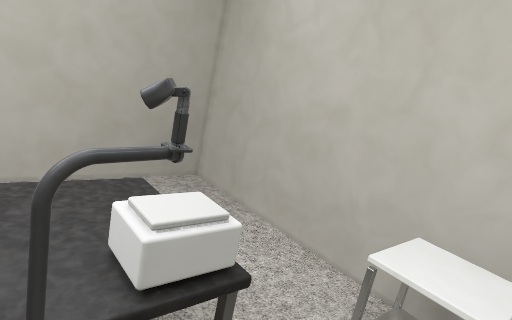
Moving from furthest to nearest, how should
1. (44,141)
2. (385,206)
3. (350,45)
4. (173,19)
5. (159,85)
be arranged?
(173,19) → (44,141) → (350,45) → (385,206) → (159,85)

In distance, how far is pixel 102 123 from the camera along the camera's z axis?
379.1cm

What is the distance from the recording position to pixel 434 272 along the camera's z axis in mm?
1697

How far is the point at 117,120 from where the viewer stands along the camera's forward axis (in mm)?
3886

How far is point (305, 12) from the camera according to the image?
3295 mm

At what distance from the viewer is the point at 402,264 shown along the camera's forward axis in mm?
1712

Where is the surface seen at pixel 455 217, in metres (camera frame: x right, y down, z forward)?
(1.366, 0.394, 2.292)

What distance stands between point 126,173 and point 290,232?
2.163 m

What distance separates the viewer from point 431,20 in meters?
2.407

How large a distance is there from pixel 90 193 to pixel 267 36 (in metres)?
2.718

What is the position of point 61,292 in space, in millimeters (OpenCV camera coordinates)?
(-574, 391, 989)

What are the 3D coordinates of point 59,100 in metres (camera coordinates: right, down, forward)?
(-2.027, -0.614, 3.454)

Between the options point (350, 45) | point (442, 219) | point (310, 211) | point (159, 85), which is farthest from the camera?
point (310, 211)

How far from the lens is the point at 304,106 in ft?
10.852

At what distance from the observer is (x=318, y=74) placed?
3.176m

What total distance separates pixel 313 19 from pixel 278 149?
132.8cm

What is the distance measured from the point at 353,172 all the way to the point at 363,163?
124 millimetres

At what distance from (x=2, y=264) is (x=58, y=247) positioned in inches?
6.73

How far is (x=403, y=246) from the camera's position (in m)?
1.938

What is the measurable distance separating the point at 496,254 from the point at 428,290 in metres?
0.948

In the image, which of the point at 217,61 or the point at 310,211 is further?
the point at 217,61

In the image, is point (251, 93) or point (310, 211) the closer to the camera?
point (310, 211)

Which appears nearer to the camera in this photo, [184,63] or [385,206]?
[385,206]
